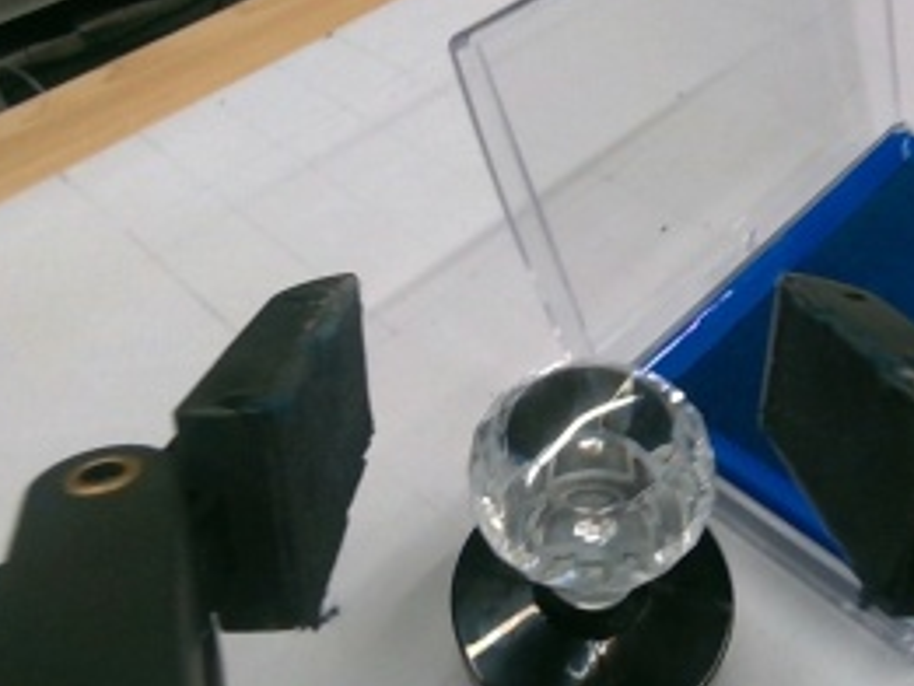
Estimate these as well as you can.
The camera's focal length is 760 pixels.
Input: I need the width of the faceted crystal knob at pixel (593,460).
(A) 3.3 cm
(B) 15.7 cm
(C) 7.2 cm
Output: A
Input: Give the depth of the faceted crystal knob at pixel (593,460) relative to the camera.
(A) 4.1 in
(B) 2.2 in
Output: A
